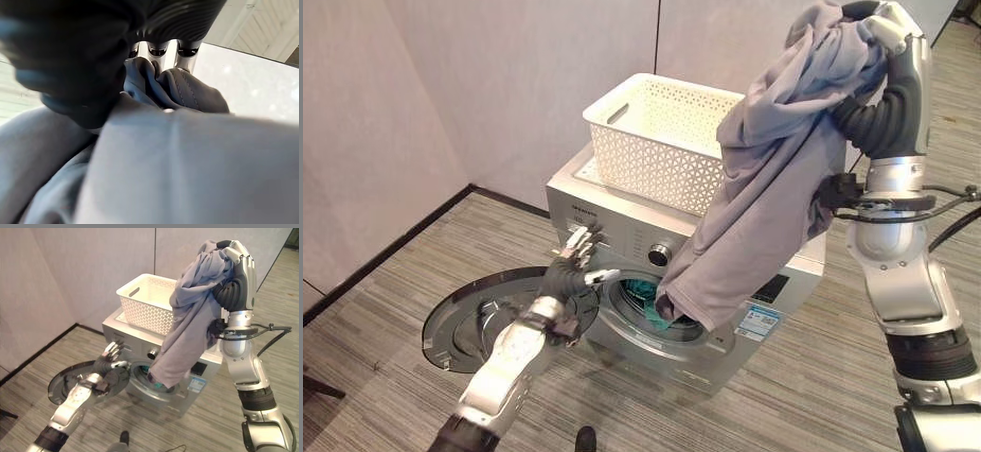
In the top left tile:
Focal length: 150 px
**Estimate the real-world distance between the spot at pixel 30,142 and the spot at pixel 155,117.**
0.055 m

**Estimate the real-world distance between the spot at pixel 123,62 and the spot at pixel 18,47.**
0.034 m

**Estimate the real-world distance between the spot at pixel 93,26 and the spot at pixel 105,104.**
0.033 m

**From the camera's point of view, which is nearer: the spot at pixel 93,26 or the spot at pixel 105,104?**
the spot at pixel 93,26

**From the camera's point of view, which is nearer: the spot at pixel 18,47 or the spot at pixel 155,117?**
the spot at pixel 18,47

**How far off is the spot at pixel 30,142 from whoever took this picture?**
0.063 m

**distance from camera to the spot at pixel 178,36?**
0.078 m

**Checking: how far is the spot at pixel 123,62 from my camera right now?**
0.062 m

